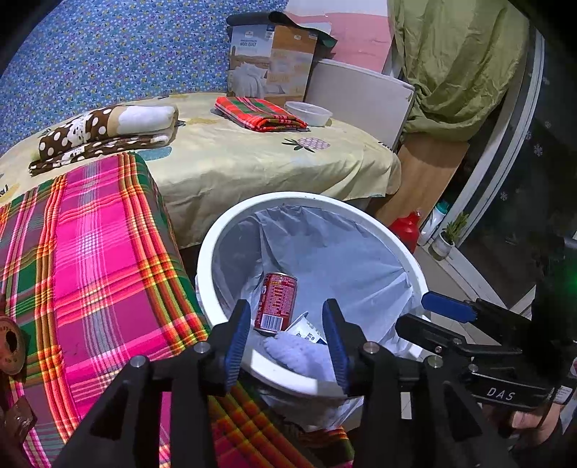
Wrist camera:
Please tell me the depth of the pale translucent bag seen at column 346, row 252 as seen from the camera.
308 millimeters

Point to the pink-green plaid cloth.
column 93, row 252

Locate the yellow sheet and estimate the distance from the camera (millimetres).
column 252, row 162, 508 millimeters

